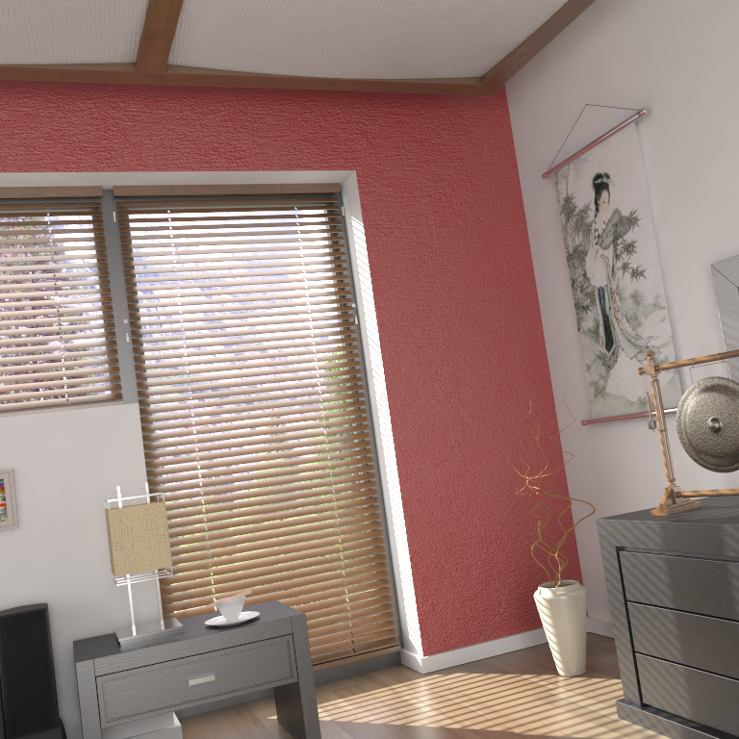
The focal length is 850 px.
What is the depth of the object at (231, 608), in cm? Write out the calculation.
Edges: (214, 604), (244, 604)
Actual size ≈ 9.7 cm
Apparent size = 244 - 214 = 30 px
Depth = focal length * actual size / apparent size = 850 * 9.7 / 30 = 274.8 cm
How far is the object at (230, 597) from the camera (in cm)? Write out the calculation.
Edges: (215, 603), (251, 591)
Actual size ≈ 12.6 cm
Apparent size = sqrt((251 - 215)^2 + (603 - 591)^2) = 38 px
Depth = focal length * actual size / apparent size = 850 * 12.6 / 38 = 281.8 cm
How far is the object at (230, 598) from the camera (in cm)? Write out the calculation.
Edges: (214, 603), (251, 590)
Actual size ≈ 12.9 cm
Apparent size = sqrt((251 - 214)^2 + (603 - 590)^2) = 39 px
Depth = focal length * actual size / apparent size = 850 * 12.9 / 39 = 281.2 cm
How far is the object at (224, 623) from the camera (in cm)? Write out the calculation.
Edges: (204, 623), (259, 614)
Actual size ≈ 18.3 cm
Apparent size = sqrt((259 - 204)^2 + (623 - 614)^2) = 56 px
Depth = focal length * actual size / apparent size = 850 * 18.3 / 56 = 277.8 cm
